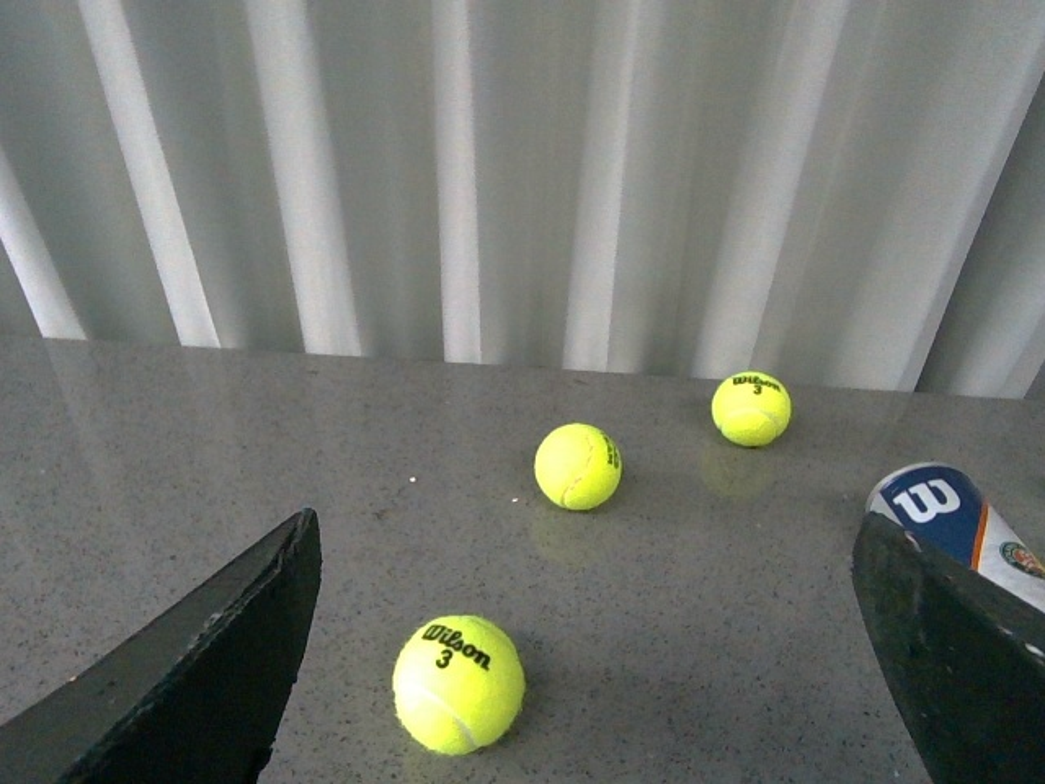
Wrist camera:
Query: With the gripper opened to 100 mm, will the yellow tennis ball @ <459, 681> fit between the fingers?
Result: yes
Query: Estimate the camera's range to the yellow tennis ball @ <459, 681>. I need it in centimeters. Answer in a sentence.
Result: The yellow tennis ball @ <459, 681> lies at roughly 32.3 cm from the camera.
